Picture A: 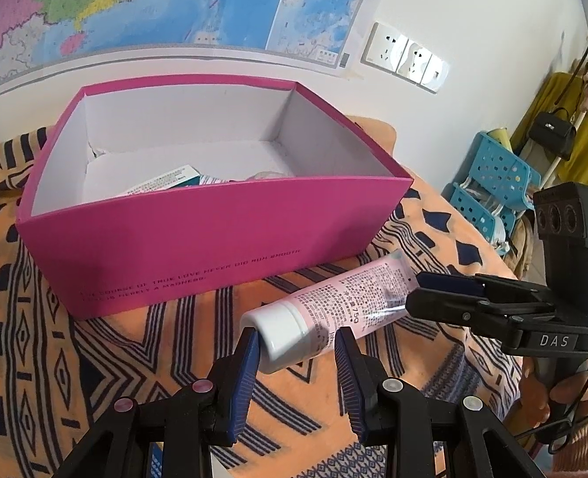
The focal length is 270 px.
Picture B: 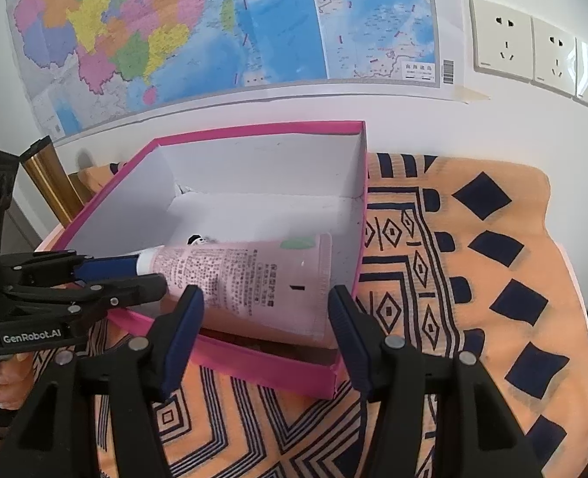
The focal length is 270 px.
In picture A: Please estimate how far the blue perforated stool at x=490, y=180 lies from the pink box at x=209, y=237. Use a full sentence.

From the blue perforated stool at x=490, y=180 to the pink box at x=209, y=237 it is 902 millimetres.

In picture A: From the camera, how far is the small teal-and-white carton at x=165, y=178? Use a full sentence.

The distance between the lens and the small teal-and-white carton at x=165, y=178 is 184 millimetres.

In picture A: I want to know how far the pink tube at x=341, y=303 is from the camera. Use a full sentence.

The pink tube at x=341, y=303 lies at roughly 139 millimetres from the camera.

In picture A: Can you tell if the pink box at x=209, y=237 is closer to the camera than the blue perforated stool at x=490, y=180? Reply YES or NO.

YES

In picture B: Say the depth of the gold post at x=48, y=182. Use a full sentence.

The gold post at x=48, y=182 sits 335 millimetres from the camera.

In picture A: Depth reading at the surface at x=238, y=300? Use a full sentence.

From the lens, the surface at x=238, y=300 is about 209 millimetres away.

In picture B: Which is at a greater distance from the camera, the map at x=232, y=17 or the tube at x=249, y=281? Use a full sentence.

When the map at x=232, y=17 and the tube at x=249, y=281 are compared by camera distance, the farther is the map.

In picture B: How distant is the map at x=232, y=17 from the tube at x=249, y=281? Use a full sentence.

The segment joining the tube at x=249, y=281 and the map at x=232, y=17 has a length of 299 millimetres.

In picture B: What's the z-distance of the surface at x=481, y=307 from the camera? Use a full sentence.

From where the picture was taken, the surface at x=481, y=307 is about 205 millimetres away.

